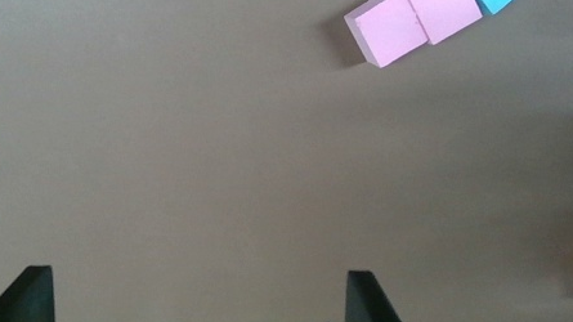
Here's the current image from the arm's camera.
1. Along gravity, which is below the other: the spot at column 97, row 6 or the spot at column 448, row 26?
spot at column 97, row 6
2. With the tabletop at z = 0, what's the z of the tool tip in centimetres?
45.9
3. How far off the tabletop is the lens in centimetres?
60.4
